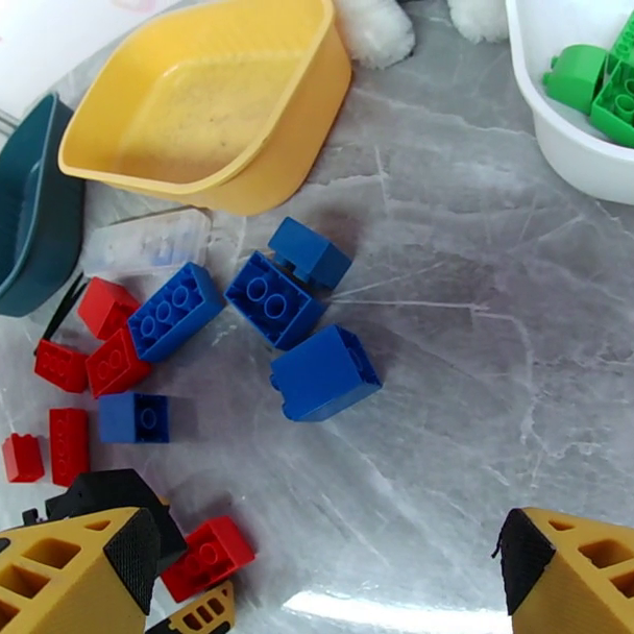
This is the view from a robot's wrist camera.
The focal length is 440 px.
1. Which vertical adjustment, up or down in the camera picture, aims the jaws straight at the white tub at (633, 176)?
up
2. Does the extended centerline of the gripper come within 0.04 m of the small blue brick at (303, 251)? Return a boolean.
true
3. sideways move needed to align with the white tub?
right by 0.129 m
